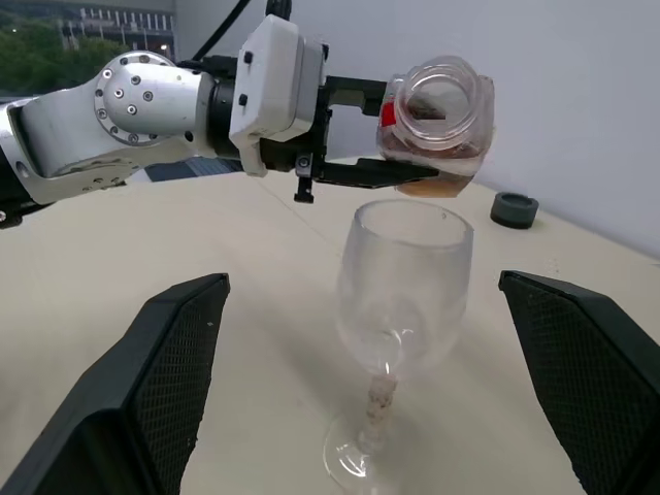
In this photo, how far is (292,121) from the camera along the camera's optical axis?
0.649ft

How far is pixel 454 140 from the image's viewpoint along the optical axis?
0.707 feet

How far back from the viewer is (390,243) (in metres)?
0.20

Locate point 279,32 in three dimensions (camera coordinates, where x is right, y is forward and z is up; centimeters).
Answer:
(-2.0, 18.2, 9.8)

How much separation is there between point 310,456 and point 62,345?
0.23 meters

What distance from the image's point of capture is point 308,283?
0.45 meters

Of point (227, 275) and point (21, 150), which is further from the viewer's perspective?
point (21, 150)

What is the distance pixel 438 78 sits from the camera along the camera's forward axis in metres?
0.21

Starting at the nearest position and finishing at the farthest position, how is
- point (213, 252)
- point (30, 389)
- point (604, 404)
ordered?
point (604, 404)
point (30, 389)
point (213, 252)

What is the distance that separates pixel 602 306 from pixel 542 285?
15mm

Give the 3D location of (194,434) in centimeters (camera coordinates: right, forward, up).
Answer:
(-2.5, 7.8, -3.6)

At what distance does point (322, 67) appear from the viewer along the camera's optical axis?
203 millimetres

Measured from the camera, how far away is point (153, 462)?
0.06 metres

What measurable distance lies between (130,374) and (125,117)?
0.713 ft

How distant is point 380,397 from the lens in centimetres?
26.3

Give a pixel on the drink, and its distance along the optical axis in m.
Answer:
(433,185), 0.245 m

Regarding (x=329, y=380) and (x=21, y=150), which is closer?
(x=21, y=150)
